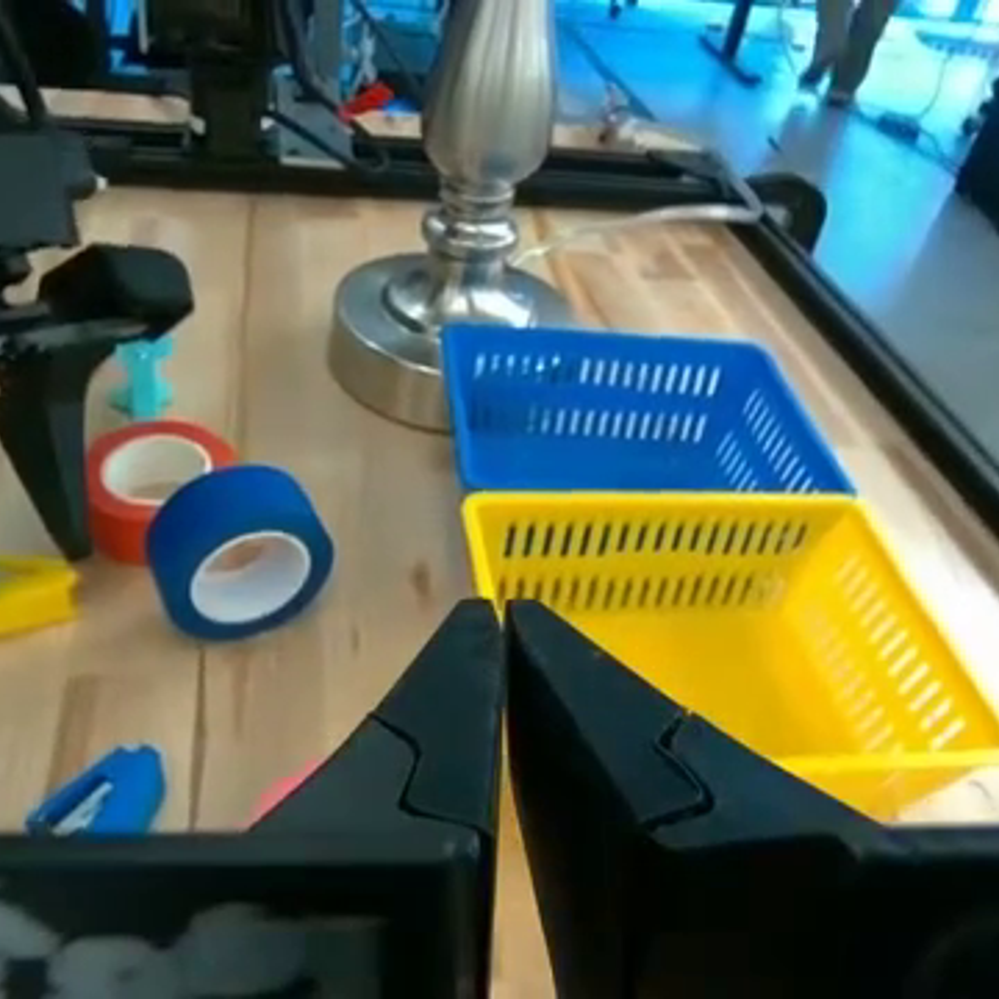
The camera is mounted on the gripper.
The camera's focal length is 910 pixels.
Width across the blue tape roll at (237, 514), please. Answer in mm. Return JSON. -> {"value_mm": 56}
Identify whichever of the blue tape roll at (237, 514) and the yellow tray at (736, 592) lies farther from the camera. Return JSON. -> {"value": "yellow tray"}
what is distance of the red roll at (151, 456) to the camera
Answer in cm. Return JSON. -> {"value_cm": 37.1}
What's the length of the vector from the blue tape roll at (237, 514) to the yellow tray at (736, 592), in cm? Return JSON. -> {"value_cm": 19.6}
